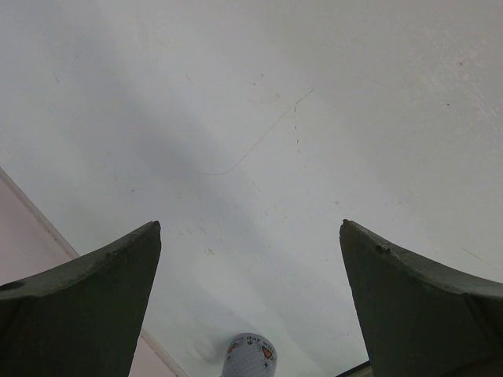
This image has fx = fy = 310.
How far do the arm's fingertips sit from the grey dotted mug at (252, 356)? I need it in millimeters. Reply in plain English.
The gap between the jaw tips and the grey dotted mug at (252, 356) is about 301 mm.

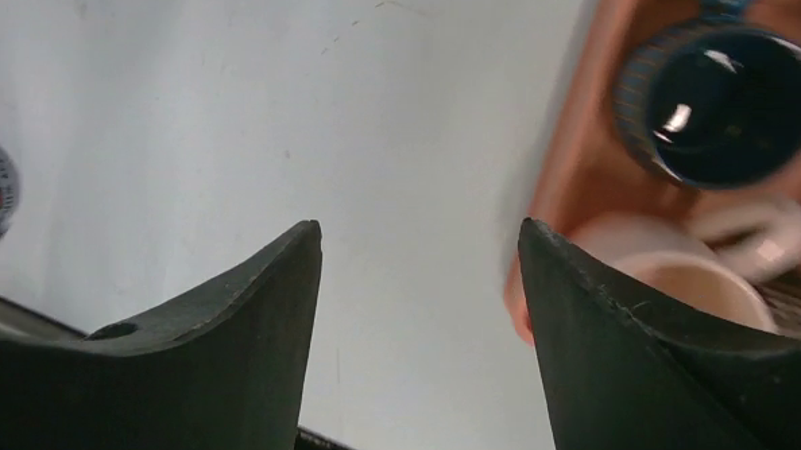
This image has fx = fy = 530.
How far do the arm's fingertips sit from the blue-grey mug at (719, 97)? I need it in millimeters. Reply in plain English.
The gap between the jaw tips and the blue-grey mug at (719, 97) is about 209 mm.

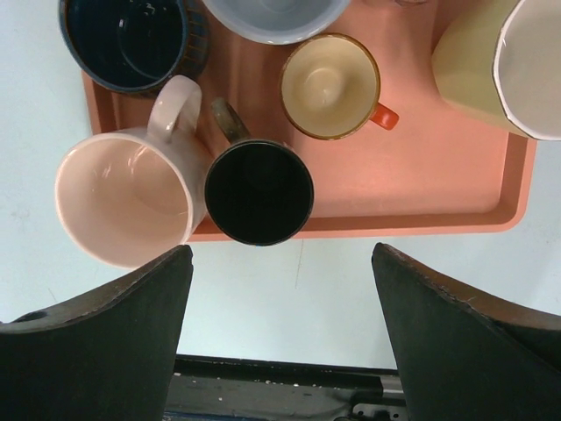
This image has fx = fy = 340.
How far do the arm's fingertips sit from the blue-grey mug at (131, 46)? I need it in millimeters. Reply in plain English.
The gap between the jaw tips and the blue-grey mug at (131, 46) is about 211 mm.

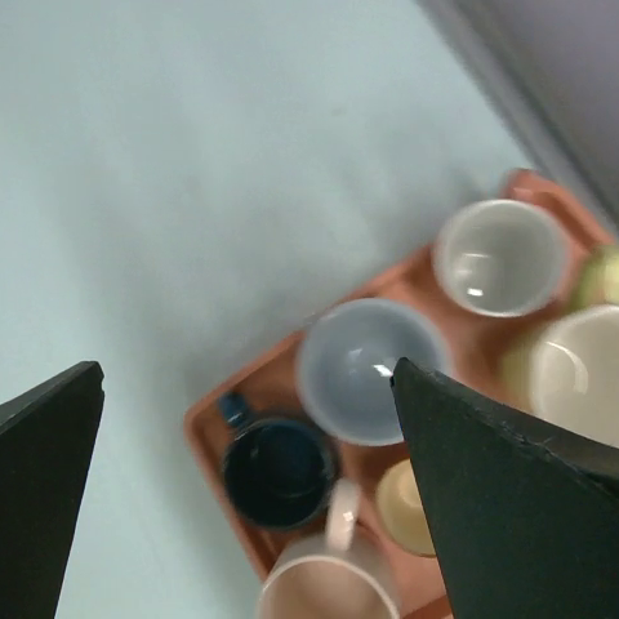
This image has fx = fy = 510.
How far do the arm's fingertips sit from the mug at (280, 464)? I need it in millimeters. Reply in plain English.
The gap between the jaw tips and the mug at (280, 464) is about 230 mm.

